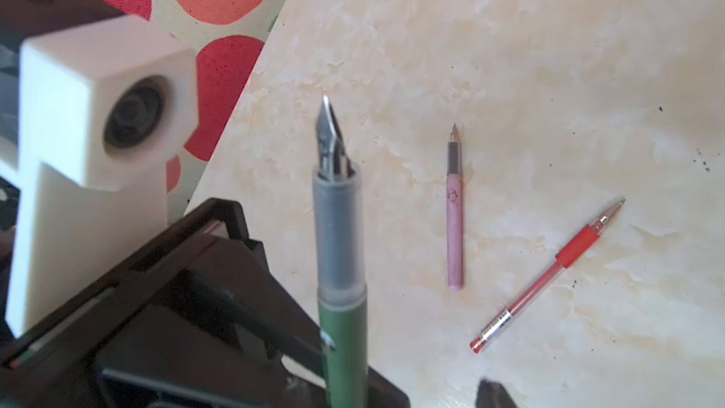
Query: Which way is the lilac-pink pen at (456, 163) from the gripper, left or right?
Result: Right for the lilac-pink pen at (456, 163).
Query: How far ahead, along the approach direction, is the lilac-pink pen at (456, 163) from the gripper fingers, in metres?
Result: Around 0.261 metres forward.
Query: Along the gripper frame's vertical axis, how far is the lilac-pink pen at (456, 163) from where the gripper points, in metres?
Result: Move 0.088 metres down.
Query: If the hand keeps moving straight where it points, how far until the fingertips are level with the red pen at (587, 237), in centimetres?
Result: 17.2 centimetres ahead.
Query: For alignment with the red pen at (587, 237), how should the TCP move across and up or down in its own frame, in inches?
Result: The gripper should go 5.0 inches right and 3.6 inches down.
